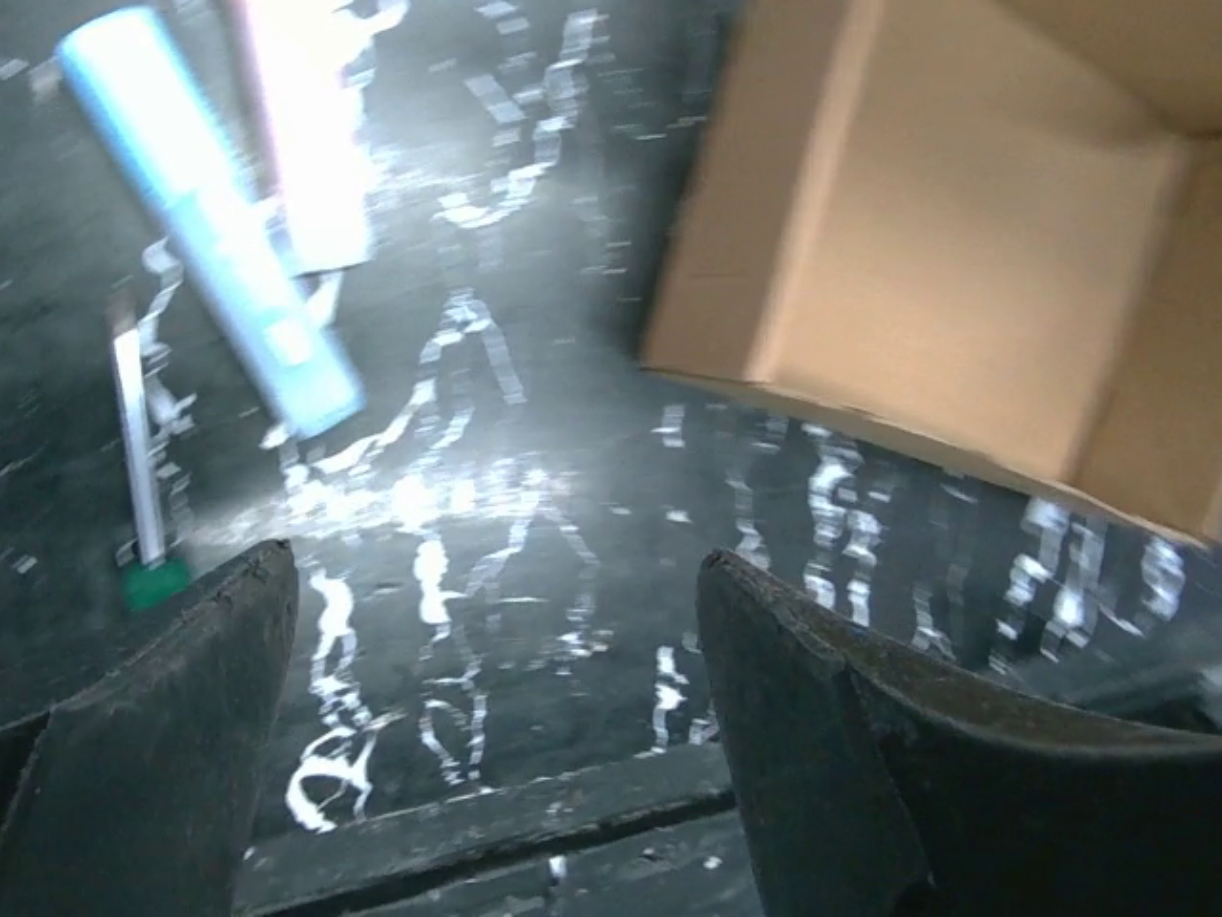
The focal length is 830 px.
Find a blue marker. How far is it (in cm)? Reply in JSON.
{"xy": [130, 81], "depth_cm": 20.2}
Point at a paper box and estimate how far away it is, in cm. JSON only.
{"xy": [995, 272], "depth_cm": 35.0}
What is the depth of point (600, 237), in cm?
27.6
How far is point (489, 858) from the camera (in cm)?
30.9
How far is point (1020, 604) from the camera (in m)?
0.400
